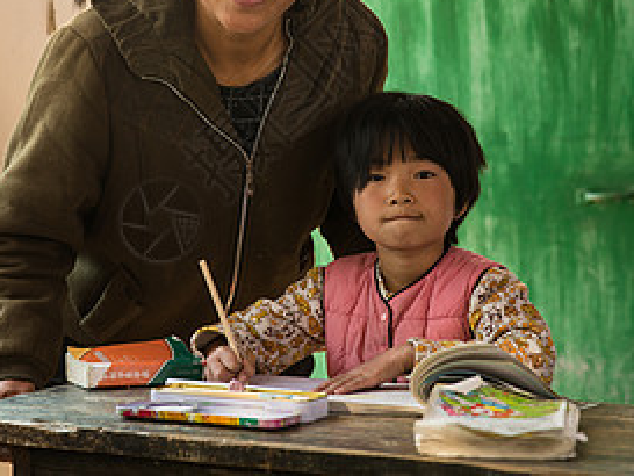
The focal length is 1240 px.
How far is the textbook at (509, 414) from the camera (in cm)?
138.0
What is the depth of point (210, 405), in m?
1.590
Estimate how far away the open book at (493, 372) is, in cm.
157.0
